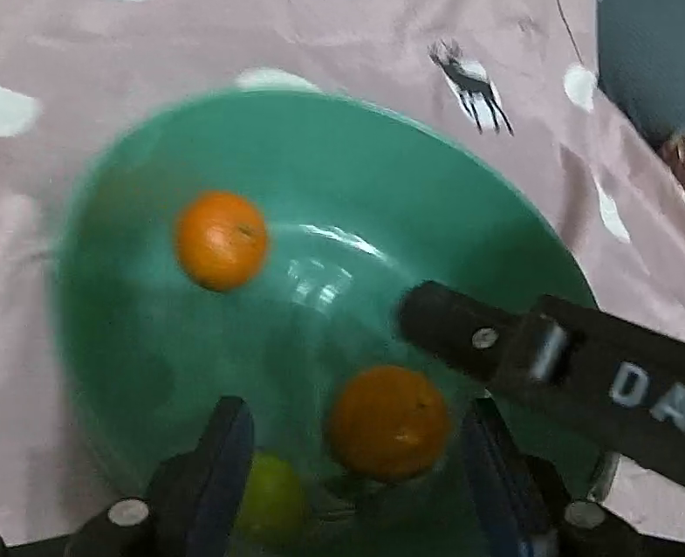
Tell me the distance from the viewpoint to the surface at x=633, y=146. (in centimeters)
Depth: 52.3 centimeters.

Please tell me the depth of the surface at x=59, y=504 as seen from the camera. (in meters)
Depth: 0.140 meters.

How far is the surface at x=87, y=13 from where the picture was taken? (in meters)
It's roughly 0.319 meters from the lens.

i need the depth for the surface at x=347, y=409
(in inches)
That's 7.6 inches.

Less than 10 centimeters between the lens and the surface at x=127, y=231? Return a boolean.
False

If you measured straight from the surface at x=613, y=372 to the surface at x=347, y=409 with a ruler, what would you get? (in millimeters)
The distance is about 136 millimeters.

